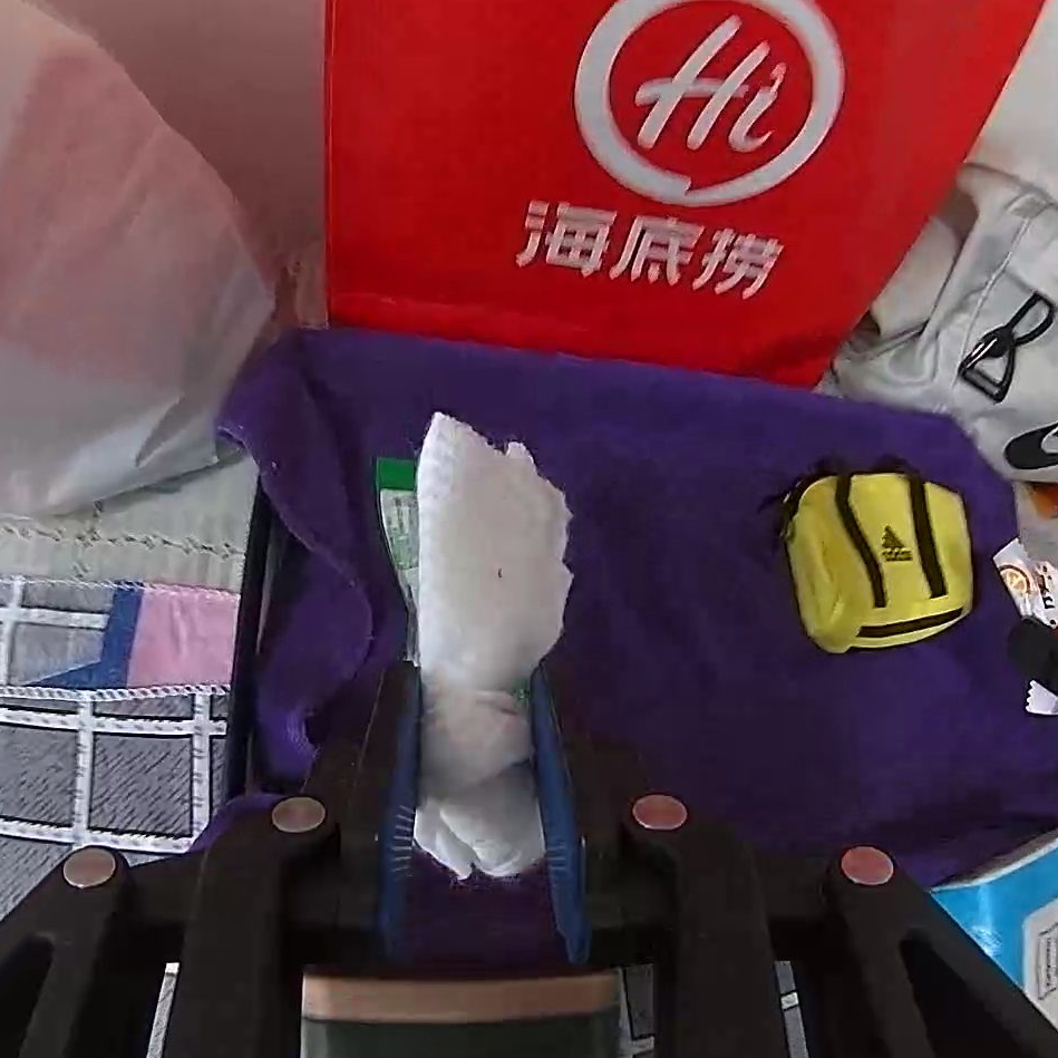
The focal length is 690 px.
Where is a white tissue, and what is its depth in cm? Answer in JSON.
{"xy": [486, 605], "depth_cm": 12.3}
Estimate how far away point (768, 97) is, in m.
0.167
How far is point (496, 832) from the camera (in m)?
0.109
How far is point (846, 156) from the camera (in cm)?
18.5
